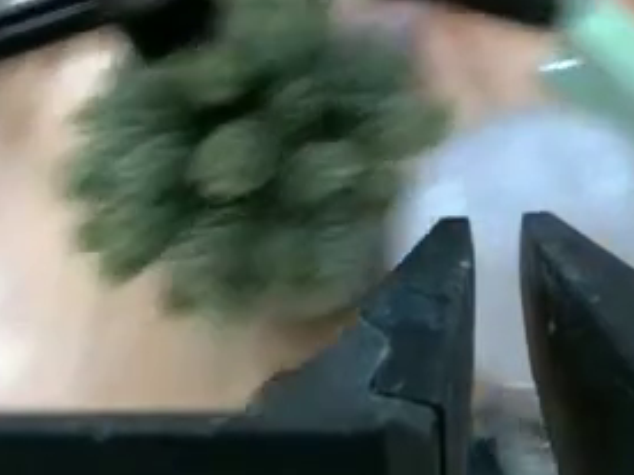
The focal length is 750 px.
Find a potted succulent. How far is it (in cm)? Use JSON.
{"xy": [253, 131], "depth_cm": 23.4}
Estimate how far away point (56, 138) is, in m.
0.51
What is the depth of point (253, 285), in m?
0.25
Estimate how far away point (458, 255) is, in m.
0.09
